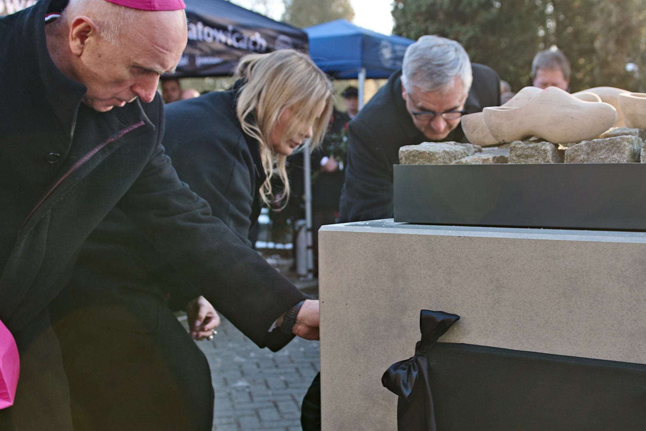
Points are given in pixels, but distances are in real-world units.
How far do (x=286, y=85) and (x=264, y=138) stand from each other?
0.57 ft

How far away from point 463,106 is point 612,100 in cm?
111

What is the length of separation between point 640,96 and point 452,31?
13.2 m

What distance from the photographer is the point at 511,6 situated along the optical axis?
14.3 metres

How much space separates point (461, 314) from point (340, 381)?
307 mm

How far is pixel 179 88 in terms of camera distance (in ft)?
24.6

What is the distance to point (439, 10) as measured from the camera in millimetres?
14350

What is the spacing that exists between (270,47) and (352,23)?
3611 mm

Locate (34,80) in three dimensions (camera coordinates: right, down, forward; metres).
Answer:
(-0.60, -0.28, 1.55)

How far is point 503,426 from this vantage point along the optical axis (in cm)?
129

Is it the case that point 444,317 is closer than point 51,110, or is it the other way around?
point 444,317

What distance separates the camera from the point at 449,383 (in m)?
1.34

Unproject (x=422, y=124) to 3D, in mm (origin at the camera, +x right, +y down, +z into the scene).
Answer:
(369, -340, 2790)

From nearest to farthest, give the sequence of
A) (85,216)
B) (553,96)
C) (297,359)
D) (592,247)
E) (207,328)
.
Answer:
(592,247) < (553,96) < (85,216) < (207,328) < (297,359)

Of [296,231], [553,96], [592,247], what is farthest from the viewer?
[296,231]

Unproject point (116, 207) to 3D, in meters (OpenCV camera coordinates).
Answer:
(-0.55, -0.02, 2.00)

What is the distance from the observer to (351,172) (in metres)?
2.94

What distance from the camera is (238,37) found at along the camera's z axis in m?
5.65

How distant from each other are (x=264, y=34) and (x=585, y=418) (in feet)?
16.8

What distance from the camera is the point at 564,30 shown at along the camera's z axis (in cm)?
1457

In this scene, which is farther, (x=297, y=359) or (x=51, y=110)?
(x=297, y=359)

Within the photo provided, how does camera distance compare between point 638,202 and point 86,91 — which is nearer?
point 638,202

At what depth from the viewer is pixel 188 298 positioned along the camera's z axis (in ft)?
7.07
